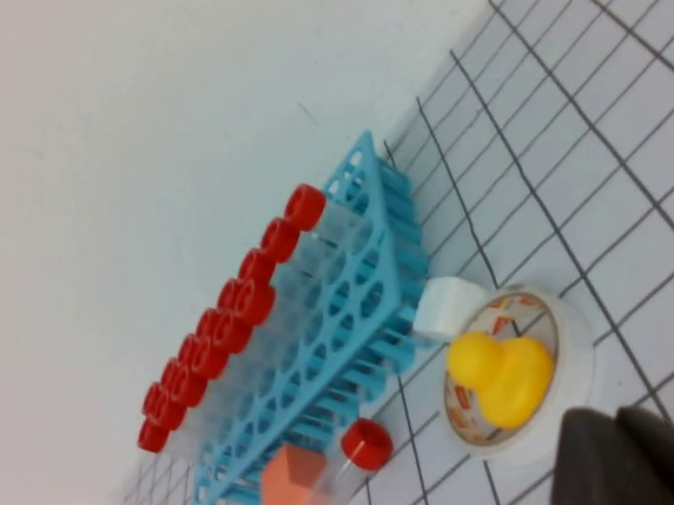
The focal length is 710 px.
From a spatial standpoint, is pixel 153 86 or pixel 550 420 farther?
pixel 153 86

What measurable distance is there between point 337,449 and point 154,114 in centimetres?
30.9

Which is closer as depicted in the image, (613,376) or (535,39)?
(613,376)

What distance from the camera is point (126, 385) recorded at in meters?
0.769

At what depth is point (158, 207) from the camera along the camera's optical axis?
2.101 ft

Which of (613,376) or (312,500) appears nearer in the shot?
(613,376)

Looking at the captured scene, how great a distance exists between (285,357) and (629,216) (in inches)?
9.43

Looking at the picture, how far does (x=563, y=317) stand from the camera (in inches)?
13.36

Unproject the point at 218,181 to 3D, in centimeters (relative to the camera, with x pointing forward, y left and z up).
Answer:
(63.3, 10.6, 6.3)

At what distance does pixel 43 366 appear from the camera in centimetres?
73.9

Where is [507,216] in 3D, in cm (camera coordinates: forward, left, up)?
(43.4, -10.3, 2.2)

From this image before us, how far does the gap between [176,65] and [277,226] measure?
19.2 centimetres

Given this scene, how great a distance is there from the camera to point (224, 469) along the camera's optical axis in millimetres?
527

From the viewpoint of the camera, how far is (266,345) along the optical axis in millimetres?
478

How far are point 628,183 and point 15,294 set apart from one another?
55.8cm

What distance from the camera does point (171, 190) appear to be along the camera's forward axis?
24.85 inches

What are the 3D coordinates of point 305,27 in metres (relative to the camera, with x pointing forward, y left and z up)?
(0.564, 0.025, 0.177)

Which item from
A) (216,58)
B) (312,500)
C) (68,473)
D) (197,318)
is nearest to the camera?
(312,500)

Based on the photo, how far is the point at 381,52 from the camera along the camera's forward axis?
585 millimetres

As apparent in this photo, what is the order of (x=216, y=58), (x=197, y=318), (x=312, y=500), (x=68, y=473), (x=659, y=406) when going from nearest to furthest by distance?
(x=659, y=406), (x=312, y=500), (x=216, y=58), (x=197, y=318), (x=68, y=473)

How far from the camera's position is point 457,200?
1.597ft

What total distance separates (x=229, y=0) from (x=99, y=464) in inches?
22.40

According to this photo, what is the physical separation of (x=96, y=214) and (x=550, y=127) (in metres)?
0.402
